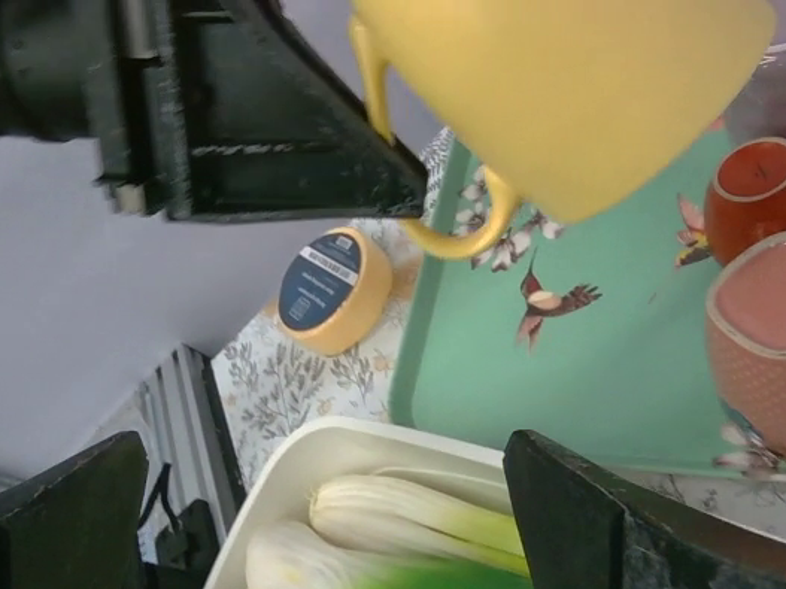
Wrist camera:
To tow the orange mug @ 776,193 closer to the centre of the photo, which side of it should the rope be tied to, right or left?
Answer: left
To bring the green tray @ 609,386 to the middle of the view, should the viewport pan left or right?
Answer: right
